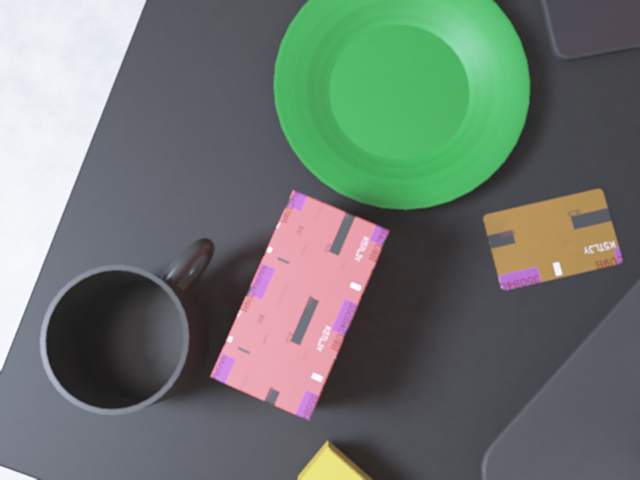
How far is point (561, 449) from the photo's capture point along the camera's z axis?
49.5cm

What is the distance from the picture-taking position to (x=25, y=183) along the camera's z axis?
1162 mm

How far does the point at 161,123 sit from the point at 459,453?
1.006 feet

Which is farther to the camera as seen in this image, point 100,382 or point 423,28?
point 423,28

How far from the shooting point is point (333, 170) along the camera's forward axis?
0.515 m

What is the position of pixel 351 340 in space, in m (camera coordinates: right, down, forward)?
(0.021, 0.069, 0.516)

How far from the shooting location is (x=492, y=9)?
52.6cm

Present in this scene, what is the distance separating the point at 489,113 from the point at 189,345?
259 millimetres

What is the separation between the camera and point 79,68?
3.894 ft

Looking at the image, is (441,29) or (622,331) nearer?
(622,331)

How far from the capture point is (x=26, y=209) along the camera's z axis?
115.7cm

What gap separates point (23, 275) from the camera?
1.143 meters

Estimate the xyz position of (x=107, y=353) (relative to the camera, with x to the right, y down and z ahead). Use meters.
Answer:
(-0.144, 0.077, 0.511)

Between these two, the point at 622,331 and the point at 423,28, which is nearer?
the point at 622,331

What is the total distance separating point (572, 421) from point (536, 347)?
0.173 feet

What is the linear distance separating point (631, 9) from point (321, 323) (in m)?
0.321

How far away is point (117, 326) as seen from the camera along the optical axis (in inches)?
20.22
